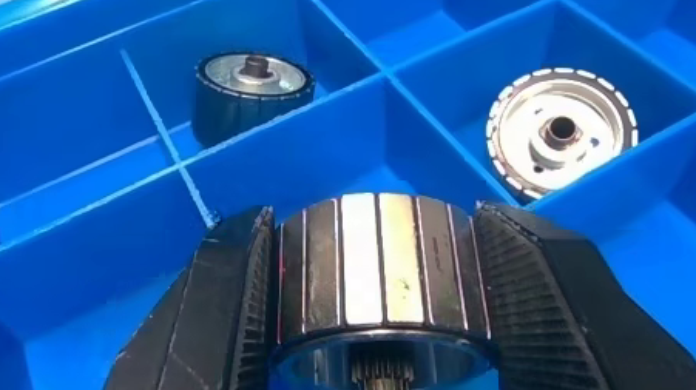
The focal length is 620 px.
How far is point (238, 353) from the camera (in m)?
0.066
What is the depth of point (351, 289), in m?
0.082
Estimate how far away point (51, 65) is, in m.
0.157
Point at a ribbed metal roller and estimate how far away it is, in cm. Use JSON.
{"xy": [383, 321], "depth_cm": 7.9}
